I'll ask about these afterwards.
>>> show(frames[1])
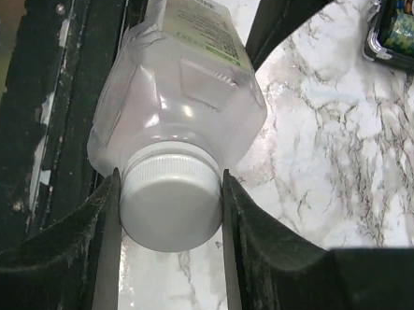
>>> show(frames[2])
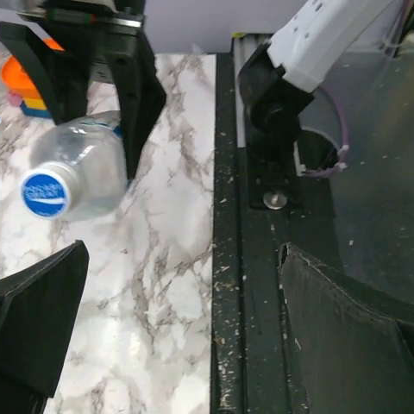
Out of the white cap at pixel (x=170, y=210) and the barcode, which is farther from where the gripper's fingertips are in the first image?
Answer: the barcode
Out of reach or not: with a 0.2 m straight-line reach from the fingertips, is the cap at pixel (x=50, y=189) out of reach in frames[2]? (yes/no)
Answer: no
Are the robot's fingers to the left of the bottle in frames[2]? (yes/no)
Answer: no
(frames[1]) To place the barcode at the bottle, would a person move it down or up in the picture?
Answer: down
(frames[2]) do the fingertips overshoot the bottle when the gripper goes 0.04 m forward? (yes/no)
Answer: no
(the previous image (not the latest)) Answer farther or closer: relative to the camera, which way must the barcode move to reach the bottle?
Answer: closer
